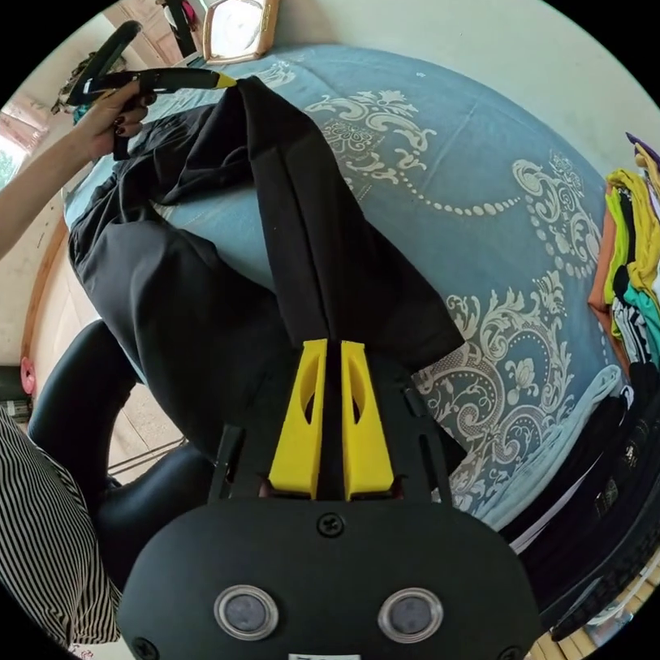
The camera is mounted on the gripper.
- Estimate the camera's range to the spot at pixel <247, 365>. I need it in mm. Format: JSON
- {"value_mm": 274}
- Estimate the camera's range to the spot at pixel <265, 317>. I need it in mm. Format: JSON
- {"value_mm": 281}
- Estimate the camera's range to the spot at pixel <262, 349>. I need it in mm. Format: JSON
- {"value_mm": 276}
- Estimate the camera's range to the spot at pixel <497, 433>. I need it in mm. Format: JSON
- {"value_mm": 229}
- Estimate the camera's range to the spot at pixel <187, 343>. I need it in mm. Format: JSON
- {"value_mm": 270}
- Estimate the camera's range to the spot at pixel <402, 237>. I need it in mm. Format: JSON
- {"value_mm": 282}
